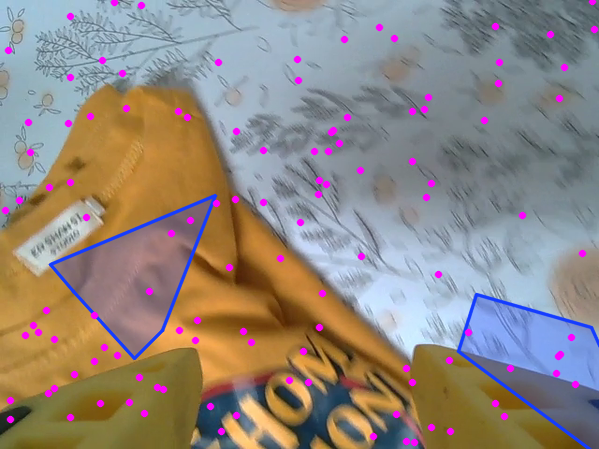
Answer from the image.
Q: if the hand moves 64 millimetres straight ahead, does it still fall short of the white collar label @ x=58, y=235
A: Yes.
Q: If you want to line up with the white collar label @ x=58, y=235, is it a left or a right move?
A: left
